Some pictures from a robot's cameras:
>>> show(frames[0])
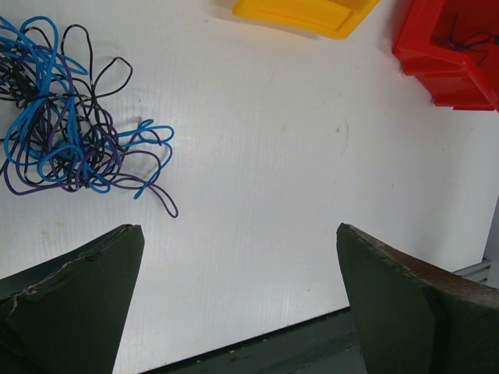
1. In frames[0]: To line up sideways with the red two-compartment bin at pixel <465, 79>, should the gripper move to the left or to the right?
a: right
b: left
a
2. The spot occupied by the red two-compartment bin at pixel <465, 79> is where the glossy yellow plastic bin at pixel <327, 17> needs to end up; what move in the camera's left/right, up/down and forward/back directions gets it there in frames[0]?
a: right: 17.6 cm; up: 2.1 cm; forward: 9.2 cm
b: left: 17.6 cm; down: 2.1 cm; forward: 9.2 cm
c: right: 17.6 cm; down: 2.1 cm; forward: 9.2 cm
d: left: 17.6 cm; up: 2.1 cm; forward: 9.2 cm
c
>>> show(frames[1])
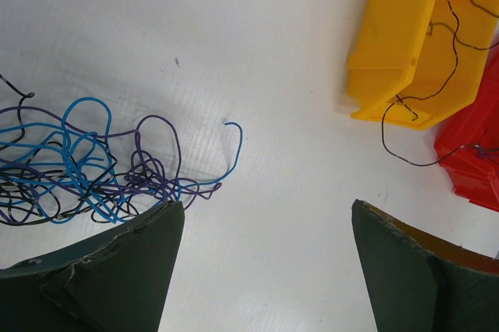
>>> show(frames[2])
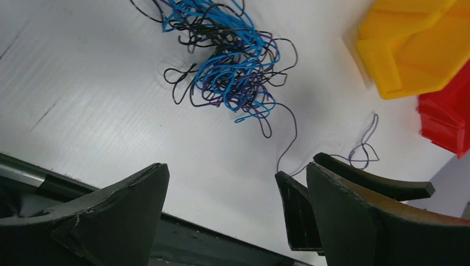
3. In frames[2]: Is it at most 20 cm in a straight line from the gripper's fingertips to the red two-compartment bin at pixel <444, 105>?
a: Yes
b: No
b
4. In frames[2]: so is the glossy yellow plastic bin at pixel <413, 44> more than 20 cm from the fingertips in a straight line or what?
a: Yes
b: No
a
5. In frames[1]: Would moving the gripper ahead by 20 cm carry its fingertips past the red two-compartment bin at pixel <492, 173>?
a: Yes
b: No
a
